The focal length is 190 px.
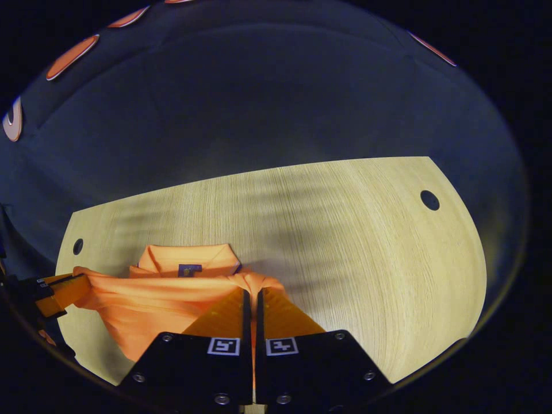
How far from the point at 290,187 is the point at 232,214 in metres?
0.128

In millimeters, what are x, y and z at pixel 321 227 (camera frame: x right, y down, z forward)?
(76, 38, 303)

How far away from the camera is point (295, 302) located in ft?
0.741

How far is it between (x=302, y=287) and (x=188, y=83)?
336mm

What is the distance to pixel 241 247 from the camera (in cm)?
29.0

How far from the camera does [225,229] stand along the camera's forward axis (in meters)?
0.314

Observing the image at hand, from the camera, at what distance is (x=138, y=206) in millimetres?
351

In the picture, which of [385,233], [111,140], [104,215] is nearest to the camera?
[111,140]

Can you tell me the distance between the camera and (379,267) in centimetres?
24.6

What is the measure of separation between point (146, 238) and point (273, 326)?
0.340m

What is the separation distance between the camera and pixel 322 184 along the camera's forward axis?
36.3 cm

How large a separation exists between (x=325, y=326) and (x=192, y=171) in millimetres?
374

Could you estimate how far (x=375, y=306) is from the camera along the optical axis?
0.205m

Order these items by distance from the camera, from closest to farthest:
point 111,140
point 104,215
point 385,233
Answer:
point 111,140 → point 385,233 → point 104,215

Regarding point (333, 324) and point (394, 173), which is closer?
point (333, 324)

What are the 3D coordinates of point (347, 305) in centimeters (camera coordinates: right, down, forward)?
(10.7, 15.4, 21.4)

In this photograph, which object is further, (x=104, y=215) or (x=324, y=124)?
(x=104, y=215)

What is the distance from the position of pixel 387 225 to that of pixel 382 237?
0.032 metres

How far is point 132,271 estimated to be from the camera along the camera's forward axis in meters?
0.241

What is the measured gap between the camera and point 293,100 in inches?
8.47

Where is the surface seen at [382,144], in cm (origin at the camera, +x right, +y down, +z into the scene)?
(24.2, -15.6, 34.0)

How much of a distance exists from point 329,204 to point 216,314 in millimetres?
286

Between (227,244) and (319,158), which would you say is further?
(319,158)
